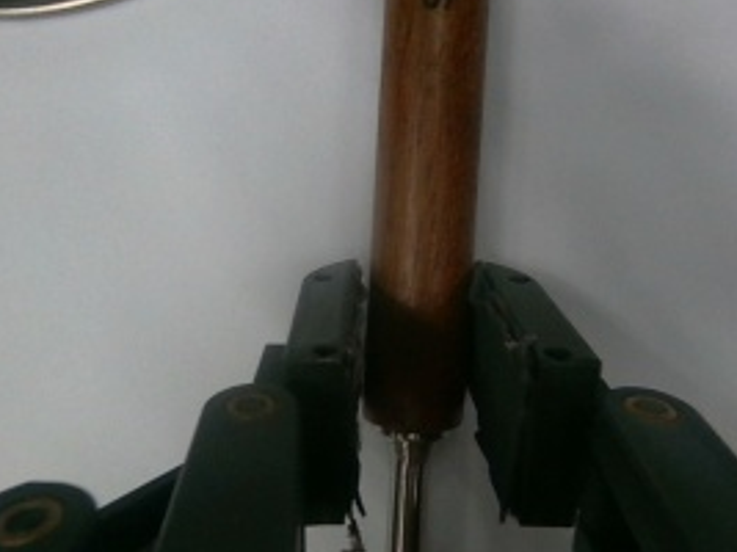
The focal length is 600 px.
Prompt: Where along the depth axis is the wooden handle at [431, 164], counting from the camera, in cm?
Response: 8.7cm

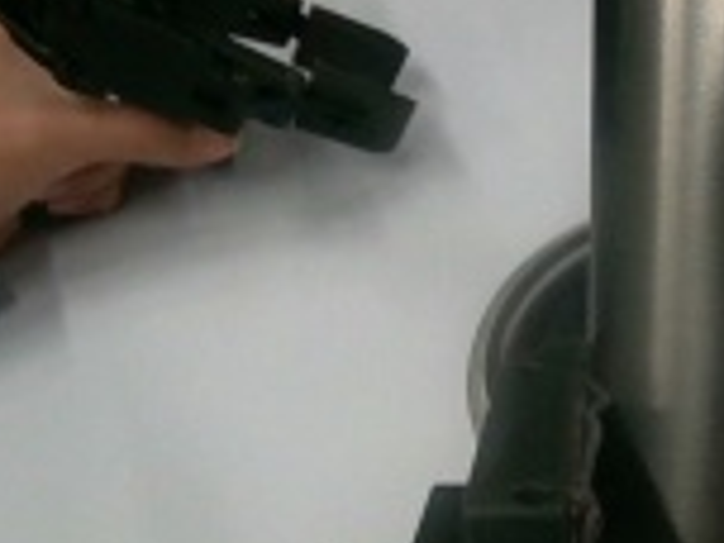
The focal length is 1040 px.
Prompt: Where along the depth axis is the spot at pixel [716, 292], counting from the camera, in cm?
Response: 8.5cm

